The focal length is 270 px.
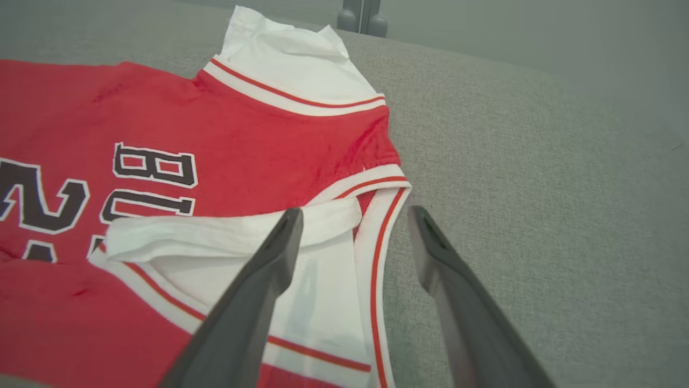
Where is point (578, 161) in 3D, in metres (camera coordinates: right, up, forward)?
(0.214, 0.029, 0.237)

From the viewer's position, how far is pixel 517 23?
491mm

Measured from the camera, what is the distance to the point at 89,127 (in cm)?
19.3

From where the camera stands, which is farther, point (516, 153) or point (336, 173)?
point (516, 153)

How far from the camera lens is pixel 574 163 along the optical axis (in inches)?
9.25

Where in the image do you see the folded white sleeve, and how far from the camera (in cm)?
[226, 237], 14.7 cm

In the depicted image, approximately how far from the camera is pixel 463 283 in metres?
0.074

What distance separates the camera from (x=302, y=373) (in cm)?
14.3

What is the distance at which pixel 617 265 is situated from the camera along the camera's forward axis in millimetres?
192

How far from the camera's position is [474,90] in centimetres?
27.0

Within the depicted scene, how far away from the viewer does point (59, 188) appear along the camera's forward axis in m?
0.174

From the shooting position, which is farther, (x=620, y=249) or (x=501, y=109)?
(x=501, y=109)

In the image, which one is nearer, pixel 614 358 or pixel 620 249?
pixel 614 358

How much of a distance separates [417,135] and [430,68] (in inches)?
4.26

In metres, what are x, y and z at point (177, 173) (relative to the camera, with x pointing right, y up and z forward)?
(-0.118, 0.013, 0.186)

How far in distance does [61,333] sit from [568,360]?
0.996ft

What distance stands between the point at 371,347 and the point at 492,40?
618 mm

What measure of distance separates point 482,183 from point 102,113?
30.3 cm
